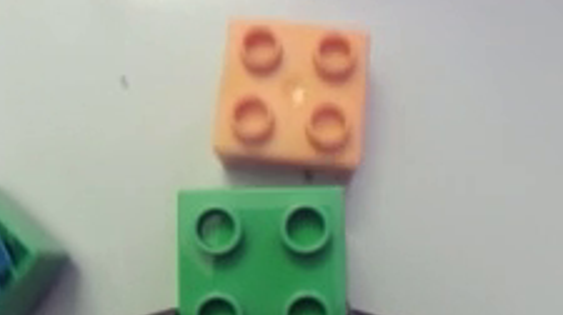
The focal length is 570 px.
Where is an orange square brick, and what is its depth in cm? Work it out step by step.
Location: (294, 86)
Edge pixels: (221, 90), (364, 100)
Size in the image = √((364 - 221)² + (100 - 90)²) = 143 px
True size ≈ 3.0 cm
Distance from the camera = focal length · true size / size in the image = 570 · 3.0 / 143 = 12.0 cm
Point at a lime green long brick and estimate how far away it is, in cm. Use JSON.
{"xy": [261, 236], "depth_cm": 11.1}
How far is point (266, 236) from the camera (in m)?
0.111
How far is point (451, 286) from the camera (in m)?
0.128
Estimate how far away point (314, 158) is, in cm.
11.6
